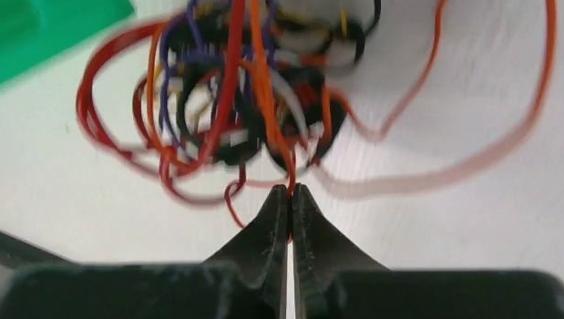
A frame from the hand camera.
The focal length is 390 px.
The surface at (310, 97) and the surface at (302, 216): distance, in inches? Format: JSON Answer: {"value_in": 1.9}
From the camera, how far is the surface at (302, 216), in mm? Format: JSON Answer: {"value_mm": 108}
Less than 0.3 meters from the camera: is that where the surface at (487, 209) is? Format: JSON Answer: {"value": true}
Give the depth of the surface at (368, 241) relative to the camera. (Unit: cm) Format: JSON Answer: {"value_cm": 22.7}
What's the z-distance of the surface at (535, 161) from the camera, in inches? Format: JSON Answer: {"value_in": 6.0}
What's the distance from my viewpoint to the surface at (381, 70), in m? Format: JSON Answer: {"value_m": 0.150}
